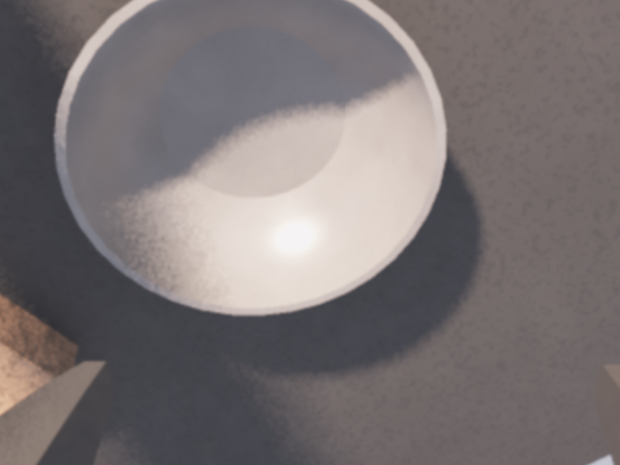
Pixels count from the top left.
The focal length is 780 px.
1. Distance of the bowl at x=250, y=140 from the lens? Measure in m.
Around 0.286 m.
2. Quick one: depth of the spot at pixel x=617, y=345? Measure in m.
It's 0.366 m away.
3. Between the spot at pixel x=186, y=451 and the spot at pixel x=301, y=74, which is nearer the lens?
That would be the spot at pixel x=301, y=74.
4. I'd like to know which is nearer the camera: the spot at pixel x=160, y=268 or the spot at pixel x=402, y=262.
The spot at pixel x=160, y=268.
5. How far is the spot at pixel x=559, y=143 from where the picture was taken? Measure in m.
0.303 m, roughly.
6. How long would a straight line from the spot at pixel x=559, y=143 to the bowl at x=250, y=140 be? Measure in m.
Roughly 0.121 m.
